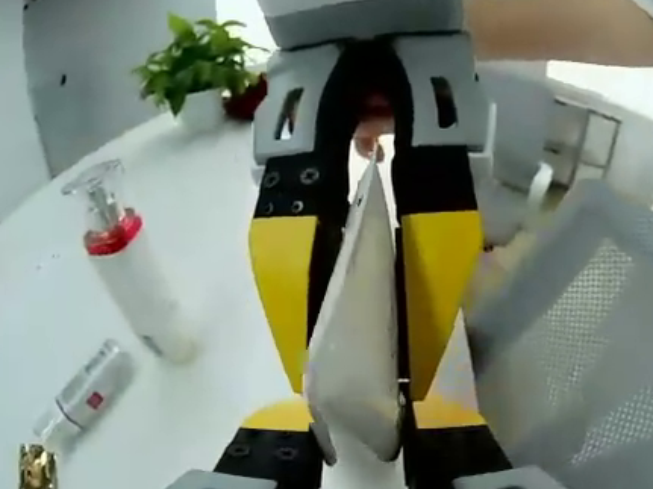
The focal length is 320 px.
Q: depth of the flat white tube at <359, 330>
Use cm. Roughly is fine. Say it as you would aloud.
A: Seven centimetres.
Q: Say the depth of the spot at pixel <237, 80>. Use cm. Roughly is fine. Say it as you would aloud.
A: Eighty-three centimetres.
Q: Camera distance of the potted green plant at <200, 64> in cm? Roughly is fine. Say it as you would aloud.
A: Sixty-nine centimetres.
